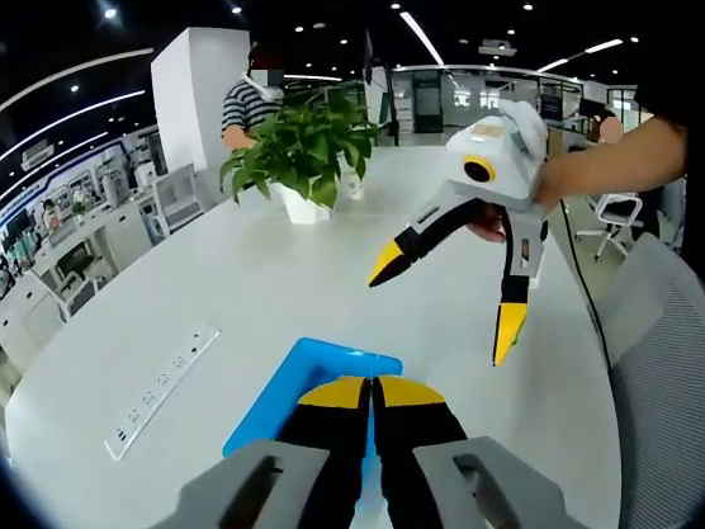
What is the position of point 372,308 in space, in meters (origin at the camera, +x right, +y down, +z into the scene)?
(0.029, 0.067, 0.399)

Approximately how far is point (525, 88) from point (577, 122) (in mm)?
1539

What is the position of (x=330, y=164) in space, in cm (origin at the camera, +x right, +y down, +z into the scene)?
(-5.2, -22.6, 57.6)

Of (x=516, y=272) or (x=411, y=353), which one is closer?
(x=516, y=272)

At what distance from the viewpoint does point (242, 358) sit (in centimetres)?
34.2

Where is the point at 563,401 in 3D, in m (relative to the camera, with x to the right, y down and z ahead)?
(0.235, 0.160, 0.203)

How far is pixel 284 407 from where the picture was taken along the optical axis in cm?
26.0

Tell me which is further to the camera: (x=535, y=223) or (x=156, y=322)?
(x=156, y=322)

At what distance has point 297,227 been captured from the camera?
27.45 inches

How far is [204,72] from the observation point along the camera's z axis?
2089 mm

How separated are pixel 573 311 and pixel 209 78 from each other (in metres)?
3.481

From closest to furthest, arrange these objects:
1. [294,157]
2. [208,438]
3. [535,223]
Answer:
1. [535,223]
2. [208,438]
3. [294,157]

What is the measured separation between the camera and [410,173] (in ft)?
3.374

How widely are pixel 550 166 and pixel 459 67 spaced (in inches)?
252.97

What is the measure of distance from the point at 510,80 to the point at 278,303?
656.3 cm

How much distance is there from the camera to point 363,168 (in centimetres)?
64.4

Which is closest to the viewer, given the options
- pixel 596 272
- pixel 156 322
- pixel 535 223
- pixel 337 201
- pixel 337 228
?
pixel 535 223

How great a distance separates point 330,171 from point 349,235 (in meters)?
0.152

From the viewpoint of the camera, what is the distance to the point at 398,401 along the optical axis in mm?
85

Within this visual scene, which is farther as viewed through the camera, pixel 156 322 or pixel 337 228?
pixel 337 228

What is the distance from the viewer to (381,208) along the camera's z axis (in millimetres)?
729

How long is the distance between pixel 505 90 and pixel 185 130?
239.88 inches

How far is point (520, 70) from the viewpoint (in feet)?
12.603
